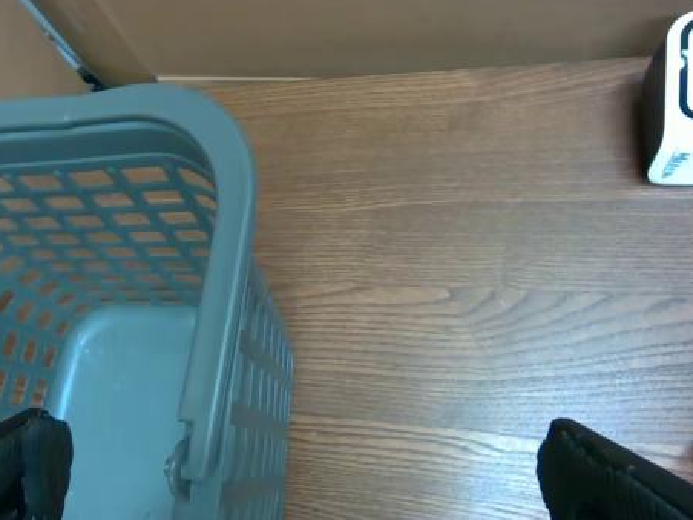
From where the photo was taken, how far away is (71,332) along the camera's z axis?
457 millimetres

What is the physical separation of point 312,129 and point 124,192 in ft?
1.013

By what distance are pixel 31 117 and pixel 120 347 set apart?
0.931 feet

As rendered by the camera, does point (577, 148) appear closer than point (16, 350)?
No

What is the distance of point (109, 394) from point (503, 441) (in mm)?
354

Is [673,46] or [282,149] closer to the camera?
[673,46]

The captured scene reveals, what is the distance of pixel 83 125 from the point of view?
0.239 m

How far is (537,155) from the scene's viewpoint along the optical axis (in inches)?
19.96

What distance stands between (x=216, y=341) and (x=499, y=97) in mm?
460

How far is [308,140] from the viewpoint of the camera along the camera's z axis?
1.819 feet

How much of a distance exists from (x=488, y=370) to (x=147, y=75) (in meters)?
0.596

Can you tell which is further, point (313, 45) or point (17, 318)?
point (313, 45)

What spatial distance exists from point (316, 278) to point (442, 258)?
0.121m

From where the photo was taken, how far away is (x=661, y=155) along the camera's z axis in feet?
1.456

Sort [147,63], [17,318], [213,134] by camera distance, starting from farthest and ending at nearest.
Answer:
[147,63]
[17,318]
[213,134]

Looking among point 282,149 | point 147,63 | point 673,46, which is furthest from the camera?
point 147,63

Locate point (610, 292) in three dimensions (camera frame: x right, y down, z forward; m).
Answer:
(0.224, 0.028, 0.447)

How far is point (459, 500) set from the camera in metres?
0.400

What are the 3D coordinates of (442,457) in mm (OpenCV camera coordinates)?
(77, 161, 413)

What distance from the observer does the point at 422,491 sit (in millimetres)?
405

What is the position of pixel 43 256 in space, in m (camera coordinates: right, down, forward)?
(-0.241, -0.002, 0.374)

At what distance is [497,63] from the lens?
57.5 cm

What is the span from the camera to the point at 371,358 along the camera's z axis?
45.2cm
